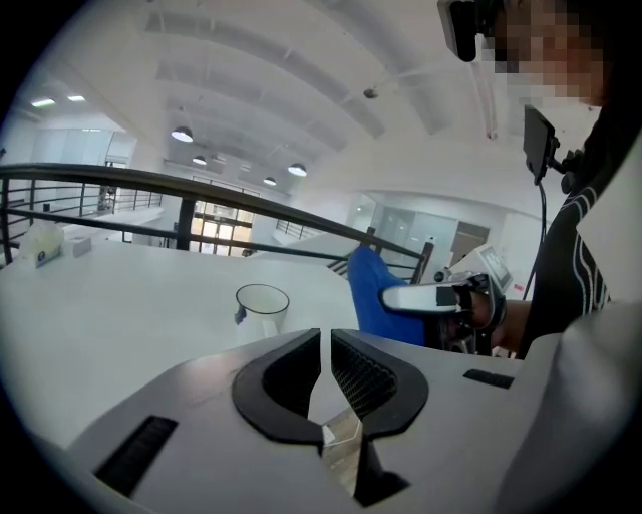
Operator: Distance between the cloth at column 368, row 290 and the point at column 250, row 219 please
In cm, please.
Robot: Around 663.7 centimetres.
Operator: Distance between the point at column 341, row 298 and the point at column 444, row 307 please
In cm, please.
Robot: Around 42.1 centimetres.
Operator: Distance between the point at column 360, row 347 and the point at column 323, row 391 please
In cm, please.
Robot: Around 18.4 centimetres.
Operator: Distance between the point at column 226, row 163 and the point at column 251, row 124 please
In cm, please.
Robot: Around 201.5 centimetres.
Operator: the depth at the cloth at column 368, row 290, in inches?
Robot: Around 5.9 inches.
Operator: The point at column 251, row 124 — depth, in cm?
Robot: Around 344.7 centimetres.
